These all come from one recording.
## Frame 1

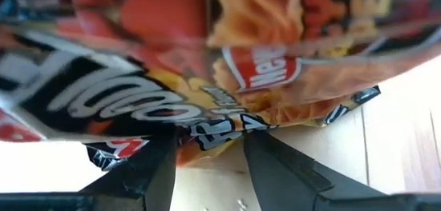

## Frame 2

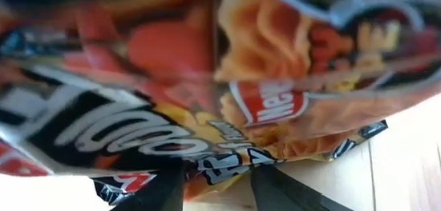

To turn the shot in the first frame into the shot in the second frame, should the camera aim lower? no
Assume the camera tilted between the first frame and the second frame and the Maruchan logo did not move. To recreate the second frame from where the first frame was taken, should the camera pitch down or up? up
